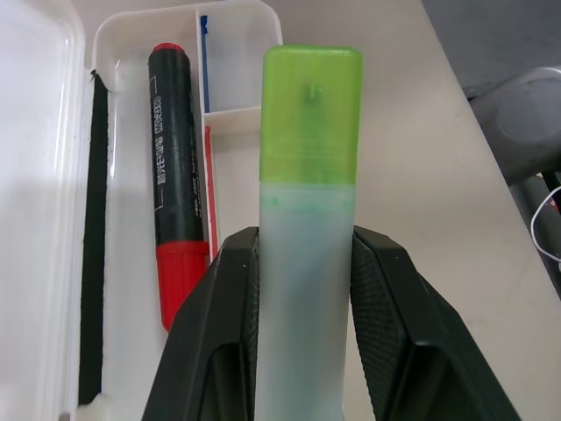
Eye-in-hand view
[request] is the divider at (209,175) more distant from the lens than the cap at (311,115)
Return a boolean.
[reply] True
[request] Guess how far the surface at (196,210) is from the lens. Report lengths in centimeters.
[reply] Roughly 13.9 centimeters from the viewpoint.
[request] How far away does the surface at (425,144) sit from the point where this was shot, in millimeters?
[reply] Its depth is about 154 millimeters.
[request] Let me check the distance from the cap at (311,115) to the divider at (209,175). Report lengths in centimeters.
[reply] That's roughly 6.5 centimeters.
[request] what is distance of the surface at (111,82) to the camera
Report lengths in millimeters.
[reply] Depth: 169 millimeters.
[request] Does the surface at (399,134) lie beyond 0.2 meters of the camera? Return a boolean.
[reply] False
